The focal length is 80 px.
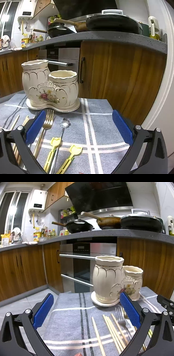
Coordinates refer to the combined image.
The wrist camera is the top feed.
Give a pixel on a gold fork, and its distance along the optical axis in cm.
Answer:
[47, 120], 20.1 cm

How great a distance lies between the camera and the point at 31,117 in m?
0.196

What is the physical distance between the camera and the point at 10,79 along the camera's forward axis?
84.2cm

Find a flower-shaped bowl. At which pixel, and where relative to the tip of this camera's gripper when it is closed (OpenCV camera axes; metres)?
(64,123), offset (-0.047, 0.062, 0.077)

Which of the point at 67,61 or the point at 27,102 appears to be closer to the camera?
the point at 27,102

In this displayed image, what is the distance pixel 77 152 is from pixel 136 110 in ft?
1.096

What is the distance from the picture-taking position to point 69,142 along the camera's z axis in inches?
6.10

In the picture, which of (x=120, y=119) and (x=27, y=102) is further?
(x=27, y=102)

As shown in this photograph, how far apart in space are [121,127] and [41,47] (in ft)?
3.213

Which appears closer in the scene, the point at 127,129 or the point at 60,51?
the point at 127,129

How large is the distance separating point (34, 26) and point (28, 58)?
909mm

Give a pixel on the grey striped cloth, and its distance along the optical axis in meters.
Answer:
(100, 120), 0.233 meters

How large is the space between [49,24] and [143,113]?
1808 millimetres

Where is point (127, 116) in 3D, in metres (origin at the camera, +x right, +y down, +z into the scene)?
(0.214, 0.153, 0.376)

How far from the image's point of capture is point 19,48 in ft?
2.618

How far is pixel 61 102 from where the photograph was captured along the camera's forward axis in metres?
0.210

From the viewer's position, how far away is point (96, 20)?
274mm

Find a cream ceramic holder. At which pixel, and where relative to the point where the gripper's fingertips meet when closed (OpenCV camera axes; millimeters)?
(51, 85), offset (-79, -41, 70)

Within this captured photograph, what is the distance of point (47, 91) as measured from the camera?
201mm

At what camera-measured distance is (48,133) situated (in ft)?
0.540

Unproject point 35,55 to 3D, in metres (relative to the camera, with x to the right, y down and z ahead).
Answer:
(-0.618, -0.390, 0.804)
